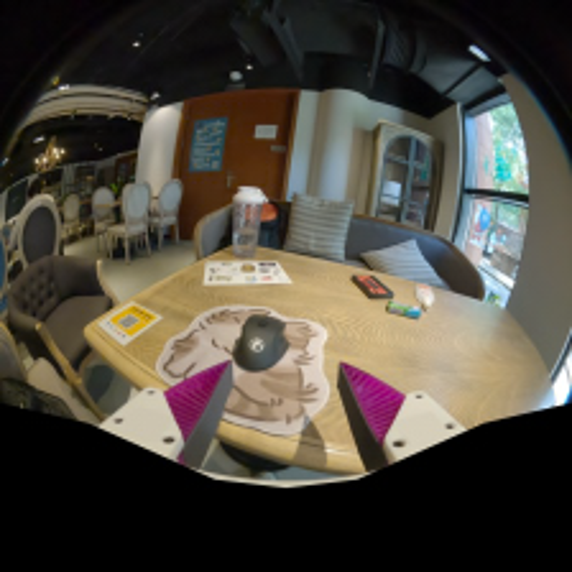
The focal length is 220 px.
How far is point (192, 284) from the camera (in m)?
0.499
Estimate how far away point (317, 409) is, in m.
0.241
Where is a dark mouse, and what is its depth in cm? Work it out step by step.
Location: (264, 343)
Opposite edges: (240, 337), (284, 352)
Size in pixels = √((284 - 240)² + (352 - 337)²) = 46 px
Physical size ≈ 6.7 cm
Distance = focal length · physical size / size in pixels = 220 · 6.7 / 46 = 32.0 cm
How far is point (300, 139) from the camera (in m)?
2.440
